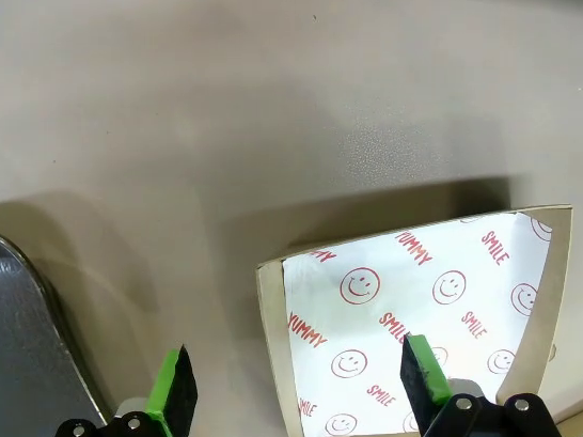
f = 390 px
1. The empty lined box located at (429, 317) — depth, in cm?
17.6 cm from the camera.
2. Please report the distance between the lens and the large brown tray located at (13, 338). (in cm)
Depth: 15.6 cm.
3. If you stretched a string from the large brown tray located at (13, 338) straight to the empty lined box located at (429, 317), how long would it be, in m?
Around 0.212 m, point to point.
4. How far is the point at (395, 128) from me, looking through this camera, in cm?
Close to 15.1 cm.
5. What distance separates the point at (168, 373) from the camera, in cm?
Close to 11.2 cm.
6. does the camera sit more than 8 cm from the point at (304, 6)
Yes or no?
Yes.
